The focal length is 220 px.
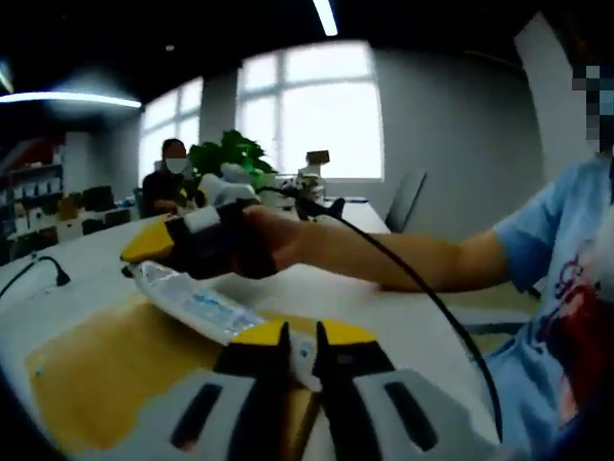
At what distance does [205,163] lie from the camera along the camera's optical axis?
747mm

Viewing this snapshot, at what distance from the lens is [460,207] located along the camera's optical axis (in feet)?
6.362

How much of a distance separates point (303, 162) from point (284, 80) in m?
1.097

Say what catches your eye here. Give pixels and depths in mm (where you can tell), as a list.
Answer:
- yellow small board (103, 379)
- toothpaste tube (201, 304)
- potted plant (232, 152)
- seated person (170, 183): 1165 mm

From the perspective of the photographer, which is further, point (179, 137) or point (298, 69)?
point (179, 137)

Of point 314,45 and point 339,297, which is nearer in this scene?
point 339,297

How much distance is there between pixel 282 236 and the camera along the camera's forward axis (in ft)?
0.813

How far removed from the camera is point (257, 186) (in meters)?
0.633

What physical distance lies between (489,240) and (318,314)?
246 millimetres

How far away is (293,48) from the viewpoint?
200.7cm

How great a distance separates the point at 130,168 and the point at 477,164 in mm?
5636

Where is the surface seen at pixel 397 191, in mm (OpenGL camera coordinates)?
(515, 218, -1133)

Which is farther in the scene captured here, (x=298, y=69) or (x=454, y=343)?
(x=298, y=69)

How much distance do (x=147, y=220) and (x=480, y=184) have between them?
297.3 centimetres

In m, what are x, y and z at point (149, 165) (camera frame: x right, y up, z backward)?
(-2.794, 1.152, -2.938)

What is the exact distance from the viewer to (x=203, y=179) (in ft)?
0.790

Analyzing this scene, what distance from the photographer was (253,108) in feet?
7.640

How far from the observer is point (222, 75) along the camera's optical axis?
2.272 m
